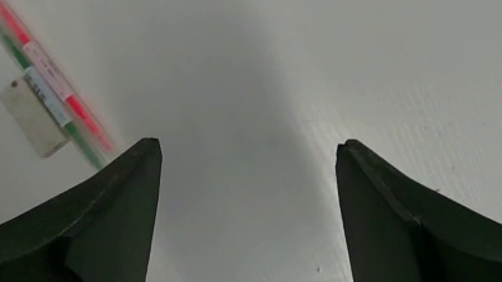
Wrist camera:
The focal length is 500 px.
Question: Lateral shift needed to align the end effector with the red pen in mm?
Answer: left 134

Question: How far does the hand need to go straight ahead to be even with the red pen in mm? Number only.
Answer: 145

